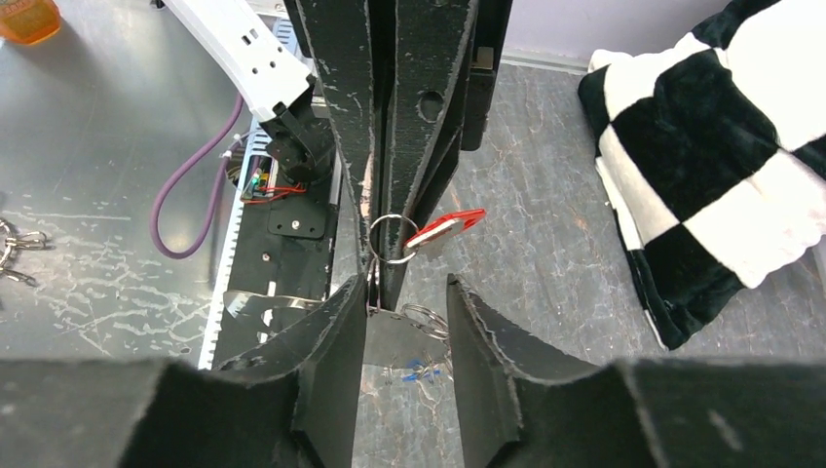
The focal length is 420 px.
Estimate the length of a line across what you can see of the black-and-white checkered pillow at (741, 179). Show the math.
Actual size ≈ 30.9 cm
Edge pixels: (693, 30), (771, 270)
Size in the image = √((771 − 693)² + (270 − 30)²) = 252 px
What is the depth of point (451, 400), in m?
0.48
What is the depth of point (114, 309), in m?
0.46
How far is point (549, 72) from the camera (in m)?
0.67
